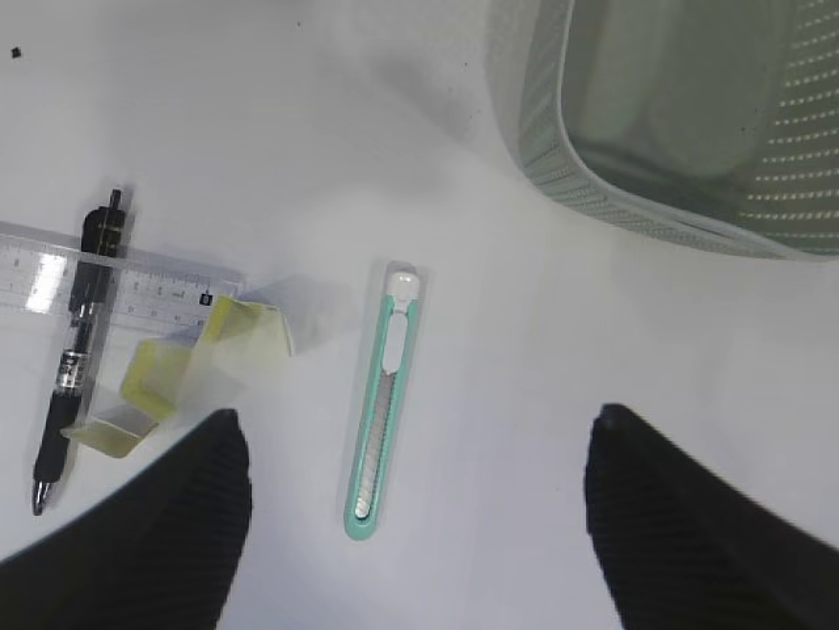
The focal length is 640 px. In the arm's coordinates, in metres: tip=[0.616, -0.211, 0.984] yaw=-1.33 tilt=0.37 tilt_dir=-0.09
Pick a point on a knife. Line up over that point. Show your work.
Knife: pixel (382, 400)
Spot straight below the gripper: (357, 314)
Error right in the image ≈ 0.012 m
Error up in the image ≈ -0.041 m
Image right, in the arm's axes = (cos(yaw), sin(yaw)) = (cos(-1.33), sin(-1.33)) = (0.238, -0.971)
Image up, in the arm's axes = (-sin(yaw), cos(yaw)) = (0.971, 0.238)
Move = error right × image right + error up × image up = 0.012 × (0.238, -0.971) + (-0.041) × (0.971, 0.238) = (-0.037, -0.021) m
New position = tip + move = (0.616, -0.211) + (-0.037, -0.021) = (0.579, -0.232) m
Distance to move = √((-0.037)² + (-0.021)²) = 0.043 m
Lined up to begin with (within 0.02 m)? 0.043 ≥ 0.02, so no
